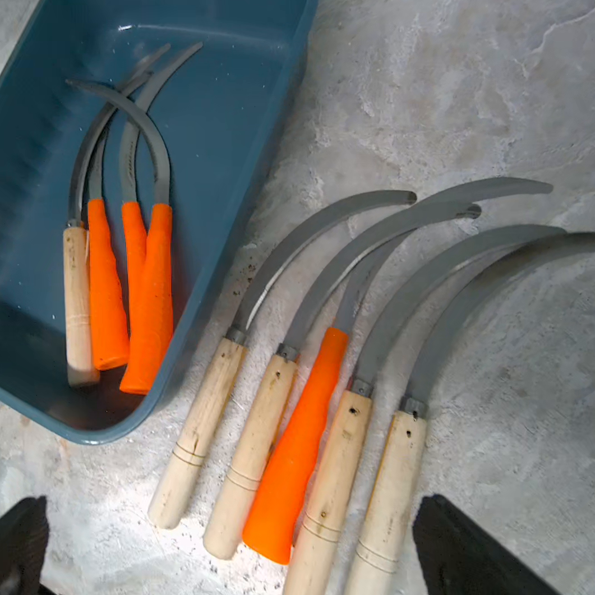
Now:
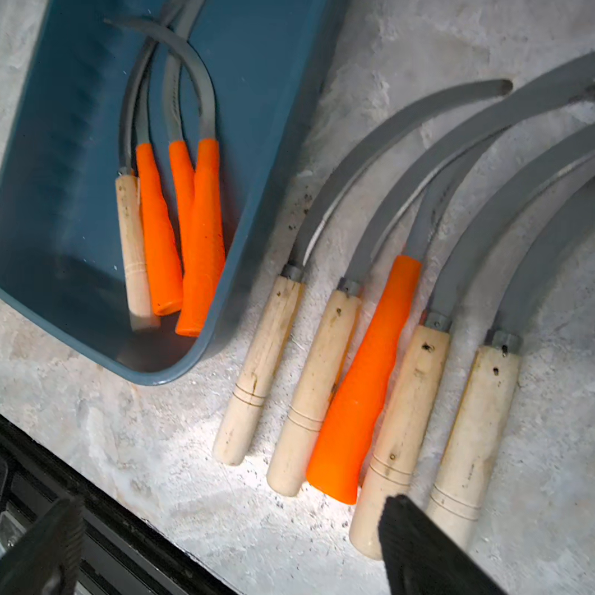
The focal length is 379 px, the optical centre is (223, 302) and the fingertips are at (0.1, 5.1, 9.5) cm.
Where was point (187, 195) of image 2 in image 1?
[138, 255]
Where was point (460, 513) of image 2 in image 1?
[381, 567]
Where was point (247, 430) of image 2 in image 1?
[185, 490]
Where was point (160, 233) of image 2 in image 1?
[107, 288]
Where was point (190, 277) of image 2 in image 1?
[138, 334]
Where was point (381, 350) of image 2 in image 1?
[314, 412]
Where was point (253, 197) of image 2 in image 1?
[208, 266]
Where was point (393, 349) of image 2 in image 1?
[325, 411]
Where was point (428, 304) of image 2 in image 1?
[354, 371]
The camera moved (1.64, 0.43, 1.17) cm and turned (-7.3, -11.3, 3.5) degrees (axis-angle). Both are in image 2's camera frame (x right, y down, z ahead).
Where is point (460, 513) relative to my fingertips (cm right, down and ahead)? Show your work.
Same point in image 1: (381, 567)
Lens distortion: small
Without the rotation = (381, 567) rotated by (7.3, 11.3, -3.5) degrees = (476, 512)
Parallax in x = 476 − 460 = 16 px
Pixels from centre = 476 − 223 = 253 px
Depth = (focal length × move right − pixels from centre × move ahead) ÷ parallax = (379 × 1.64 − 253 × 1.17) ÷ 16 = (621.56 − 296.01) ÷ 16 = 325.55 ÷ 16 = 20.3 cm
Right of the camera ≈ 12.7 cm
Down from the camera ≈ 10.5 cm
From the fingertips = (right, down, depth) − fingertips = (12.7, 10.5, 20.3) − (0.1, 5.1, 9.5) = (12.6, 5.4, 10.8) cm
Between the fingers? no
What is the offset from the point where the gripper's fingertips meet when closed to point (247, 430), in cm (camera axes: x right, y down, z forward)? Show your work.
Same point in image 1: (185, 490)
Lens distortion: small, but non-square pixels can throw off triangulation
Depth ≈ 25.7 cm
Right of the camera ≈ 1.6 cm
Down from the camera ≈ 8.1 cm
From the fingertips = (right, down, depth) − fingertips = (1.6, 8.1, 25.7) − (0.1, 5.1, 9.5) = (1.5, 3.0, 16.2) cm
Between the fingers? no
